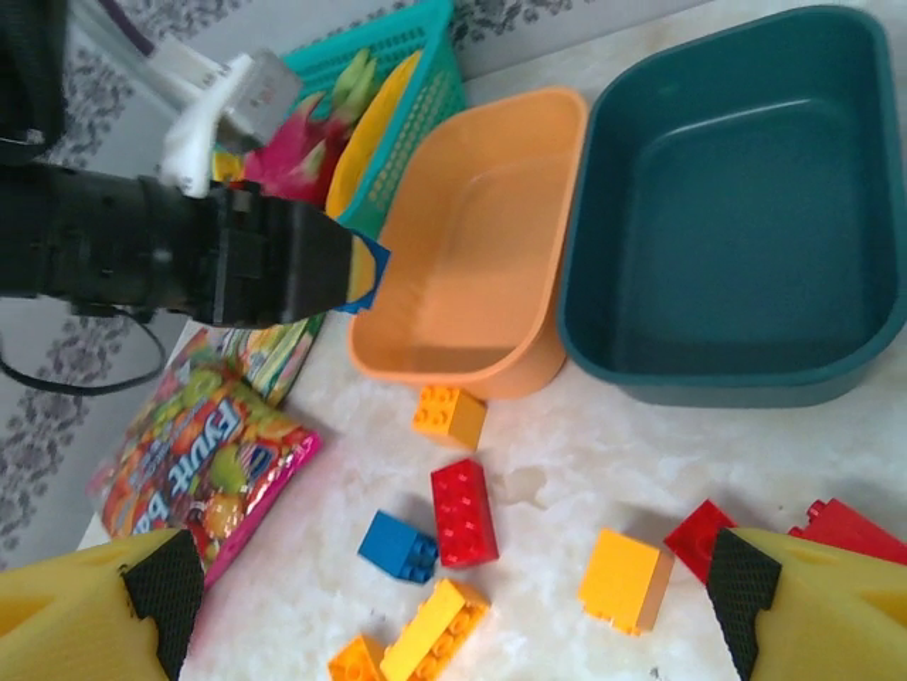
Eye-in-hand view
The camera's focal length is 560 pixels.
Which side of the small red plastic brick at pixel (690,542) is the red lego at pixel (468,542) on in the image, left or right?

Left.

Based on the image, is the red lego at pixel (468,542) more than 5 cm across? Answer yes or no.

No.

Moving the red lego at pixel (468,542) toward the yellow-orange lego at pixel (625,582): is that a move to the left or to the right in this view?

Right.

In the camera view, which way is the blue plastic brick at pixel (394,546) from the yellow-orange lego at pixel (625,582): left or right?

Left.

Is the blue plastic brick at pixel (394,546) less broad than 5 cm? Answer yes or no.

Yes.

Is the yellow-orange lego at pixel (625,582) wider than 2 cm across? Answer yes or no.

Yes.

